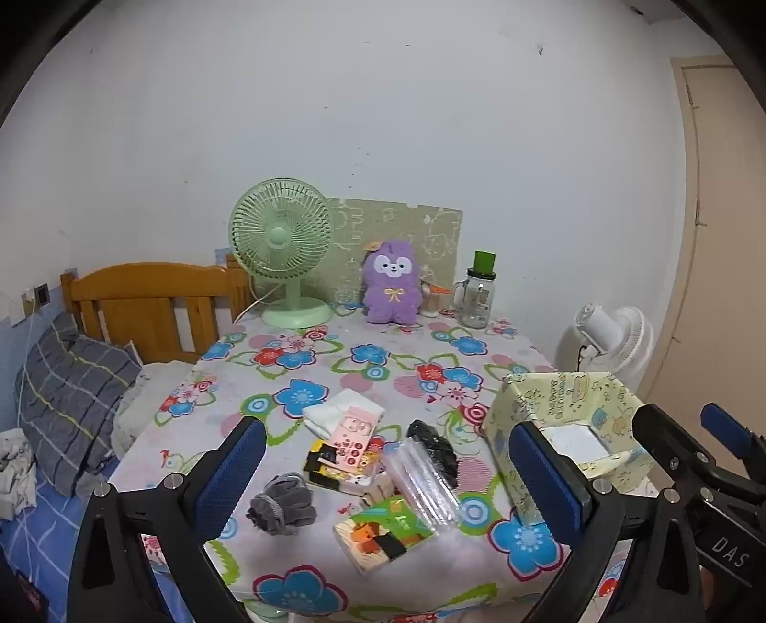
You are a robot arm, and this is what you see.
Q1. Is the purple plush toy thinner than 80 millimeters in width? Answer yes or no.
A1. no

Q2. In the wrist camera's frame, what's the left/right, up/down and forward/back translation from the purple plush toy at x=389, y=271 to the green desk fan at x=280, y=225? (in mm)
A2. left: 203 millimeters, up: 54 millimeters and back: 185 millimeters

